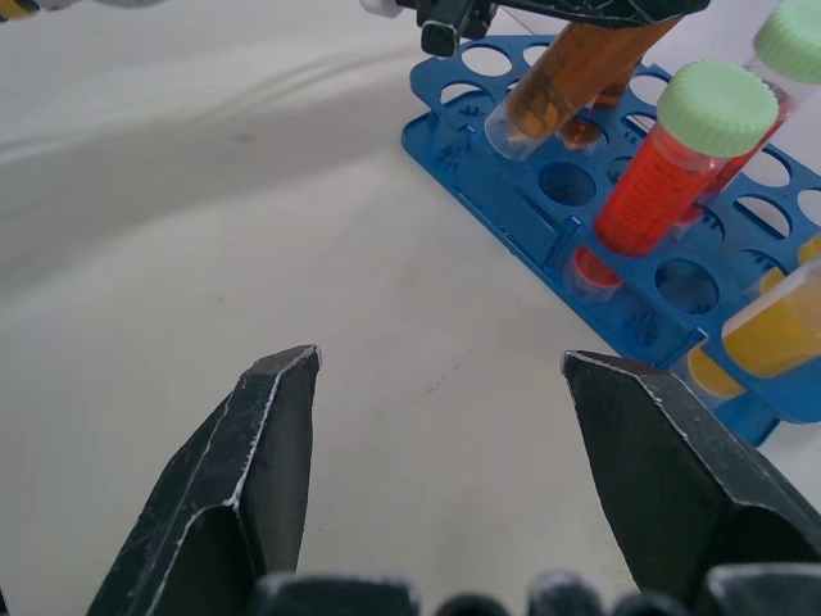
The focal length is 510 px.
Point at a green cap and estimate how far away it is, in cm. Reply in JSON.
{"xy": [716, 108], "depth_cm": 15.6}
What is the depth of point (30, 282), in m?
0.239
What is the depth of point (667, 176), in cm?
17.8
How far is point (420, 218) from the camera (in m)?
0.288
